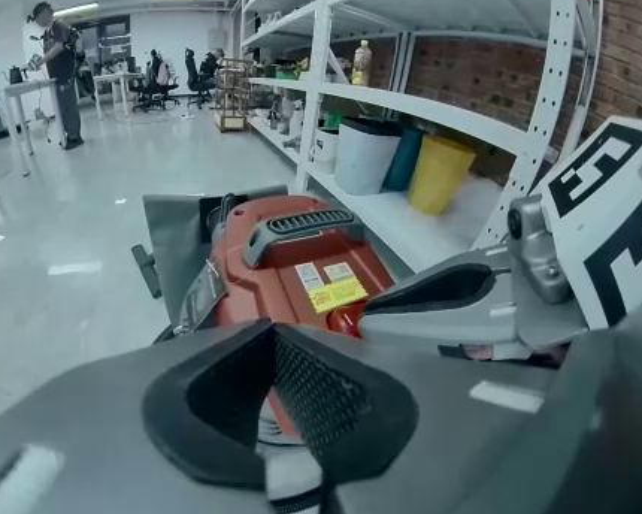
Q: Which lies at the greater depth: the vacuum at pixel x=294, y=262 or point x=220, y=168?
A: point x=220, y=168
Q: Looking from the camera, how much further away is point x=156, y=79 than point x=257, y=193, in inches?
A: 86.7 in
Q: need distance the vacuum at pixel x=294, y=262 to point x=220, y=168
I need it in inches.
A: 56.8 in
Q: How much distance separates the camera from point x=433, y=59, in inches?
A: 37.3 in
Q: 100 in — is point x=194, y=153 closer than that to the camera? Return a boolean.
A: true
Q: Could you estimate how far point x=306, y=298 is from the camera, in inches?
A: 8.4 in
